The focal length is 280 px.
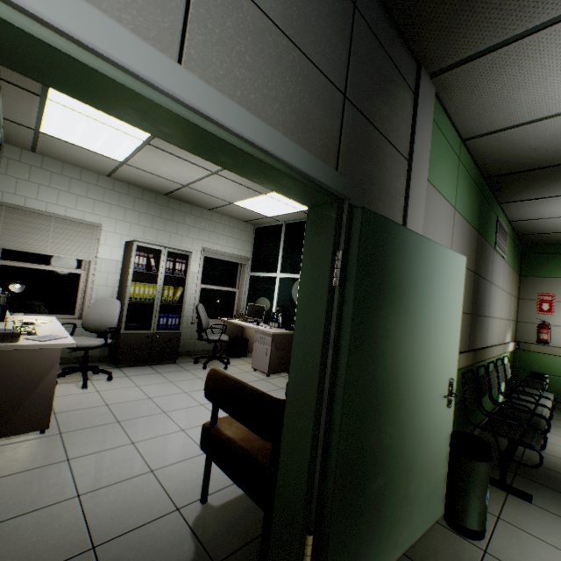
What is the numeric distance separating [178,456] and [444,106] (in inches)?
151

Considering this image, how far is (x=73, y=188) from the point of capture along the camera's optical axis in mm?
4684

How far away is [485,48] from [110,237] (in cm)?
554

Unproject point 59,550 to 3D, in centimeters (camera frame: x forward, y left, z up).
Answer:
(157, 124, -151)

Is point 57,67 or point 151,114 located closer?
point 57,67

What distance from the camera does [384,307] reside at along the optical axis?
1.55 metres

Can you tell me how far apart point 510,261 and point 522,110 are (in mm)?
3945

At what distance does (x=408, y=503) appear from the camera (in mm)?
1810

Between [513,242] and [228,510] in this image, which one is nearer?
[228,510]

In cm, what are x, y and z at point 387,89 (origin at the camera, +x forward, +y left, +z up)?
(171, -65, 116)

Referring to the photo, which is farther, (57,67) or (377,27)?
(377,27)

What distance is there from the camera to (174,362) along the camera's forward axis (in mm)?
5480

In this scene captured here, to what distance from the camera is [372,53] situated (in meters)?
1.58

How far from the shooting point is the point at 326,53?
130cm

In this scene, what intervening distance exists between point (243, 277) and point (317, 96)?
6090mm

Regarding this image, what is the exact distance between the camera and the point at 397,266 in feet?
5.33

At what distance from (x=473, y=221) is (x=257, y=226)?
4.93m

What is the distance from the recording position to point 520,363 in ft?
19.7

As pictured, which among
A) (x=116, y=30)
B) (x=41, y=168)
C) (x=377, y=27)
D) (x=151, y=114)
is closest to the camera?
(x=116, y=30)

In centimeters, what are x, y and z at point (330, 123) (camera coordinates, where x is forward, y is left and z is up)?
(135, -24, 76)

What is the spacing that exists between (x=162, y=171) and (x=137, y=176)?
689 millimetres

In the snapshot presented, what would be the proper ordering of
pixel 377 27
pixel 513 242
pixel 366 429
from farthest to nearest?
pixel 513 242, pixel 377 27, pixel 366 429

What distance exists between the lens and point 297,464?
1.40 meters
